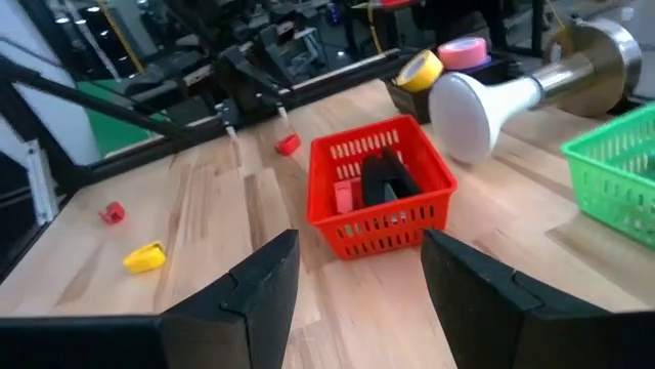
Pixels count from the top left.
* **forward gap from the gripper tips along the gripper's pointing direction to the red basket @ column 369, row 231:** 13.8 cm
* **the red basket lateral side vs the fingertips:** right
